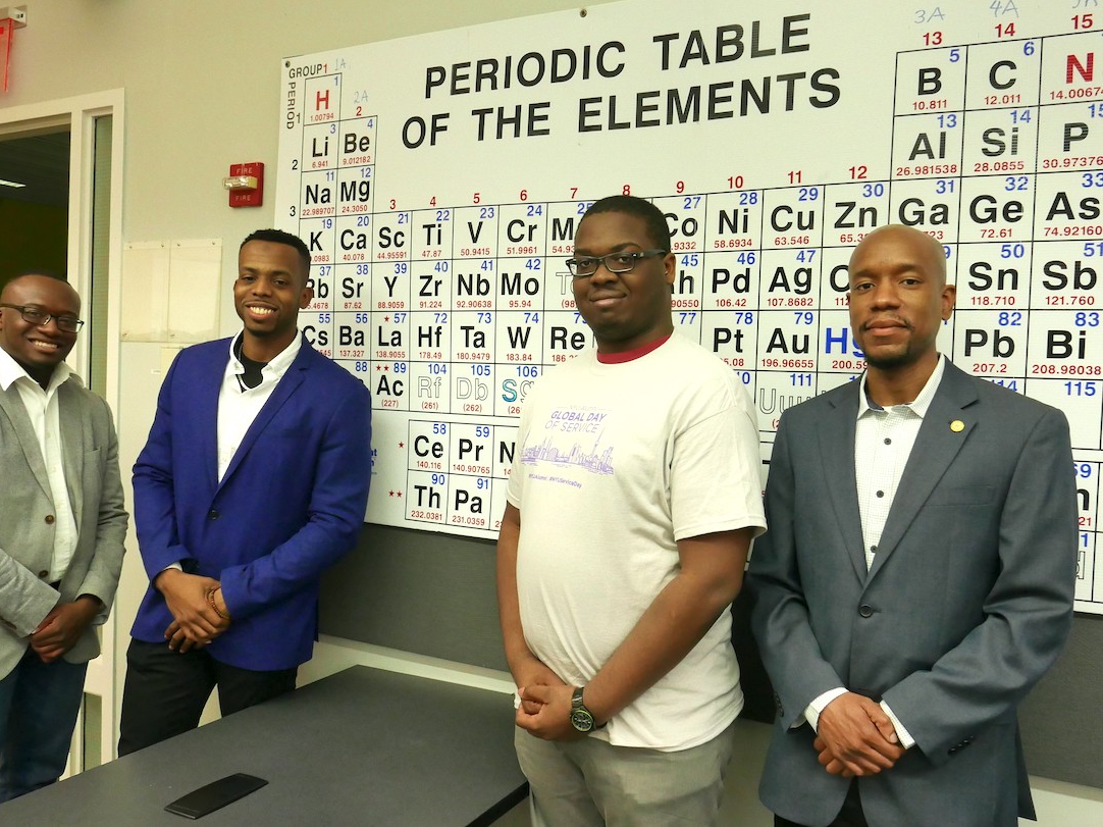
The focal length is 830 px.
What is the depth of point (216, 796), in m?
1.476
